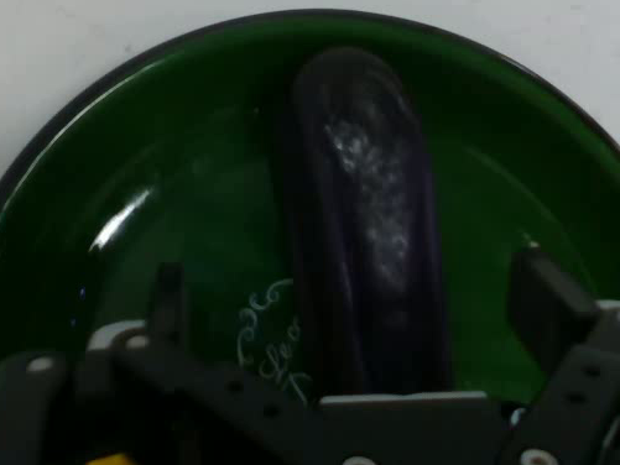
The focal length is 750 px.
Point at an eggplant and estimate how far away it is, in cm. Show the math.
Pixel: (373, 230)
Endpoints: (290, 231), (434, 213)
Span in pixels = sqrt((434 - 290)^2 + (231 - 213)^2) = 145 px
Physical span ≈ 3.9 cm
Distance = focal length * physical span / span in pixels = 750 * 3.9 / 145 = 20.2 cm
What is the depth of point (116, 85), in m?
0.210
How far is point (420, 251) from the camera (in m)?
0.193
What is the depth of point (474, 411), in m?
0.114
